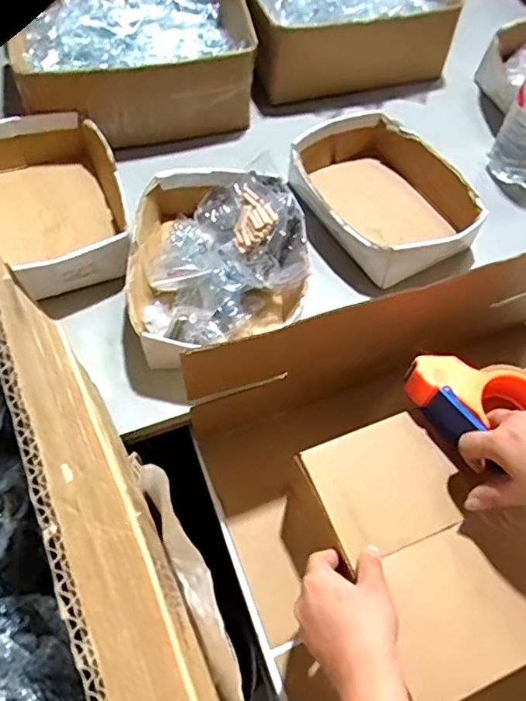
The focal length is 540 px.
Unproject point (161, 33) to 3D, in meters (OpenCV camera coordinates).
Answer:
(-0.154, -0.486, 0.812)

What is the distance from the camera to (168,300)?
0.648 metres

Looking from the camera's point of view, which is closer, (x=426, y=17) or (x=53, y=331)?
(x=53, y=331)

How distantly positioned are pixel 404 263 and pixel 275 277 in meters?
0.157

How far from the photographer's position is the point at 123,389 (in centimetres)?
58.9

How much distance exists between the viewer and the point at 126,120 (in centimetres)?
75.6

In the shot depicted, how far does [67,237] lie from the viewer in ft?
2.271

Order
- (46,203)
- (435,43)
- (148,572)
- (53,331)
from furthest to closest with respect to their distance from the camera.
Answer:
(435,43)
(46,203)
(53,331)
(148,572)

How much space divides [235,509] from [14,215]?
0.462 m

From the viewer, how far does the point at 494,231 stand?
82.6cm

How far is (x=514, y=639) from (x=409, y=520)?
12.2 cm

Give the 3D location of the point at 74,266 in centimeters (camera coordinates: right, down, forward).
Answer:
(-21.5, -9.6, 61.7)

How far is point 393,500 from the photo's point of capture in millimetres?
517

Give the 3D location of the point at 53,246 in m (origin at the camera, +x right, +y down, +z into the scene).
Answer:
(-0.262, -0.131, 0.679)

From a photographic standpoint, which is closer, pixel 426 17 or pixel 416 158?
pixel 416 158

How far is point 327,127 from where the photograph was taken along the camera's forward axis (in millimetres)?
732

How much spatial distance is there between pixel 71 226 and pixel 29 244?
0.193 feet

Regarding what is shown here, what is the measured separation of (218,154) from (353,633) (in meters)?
0.652

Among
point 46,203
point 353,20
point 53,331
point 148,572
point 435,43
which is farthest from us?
point 435,43

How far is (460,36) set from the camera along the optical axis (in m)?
1.294

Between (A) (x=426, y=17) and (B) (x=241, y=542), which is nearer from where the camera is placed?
(B) (x=241, y=542)

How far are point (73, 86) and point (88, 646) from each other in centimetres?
70.7

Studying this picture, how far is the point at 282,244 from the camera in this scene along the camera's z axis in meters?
0.624
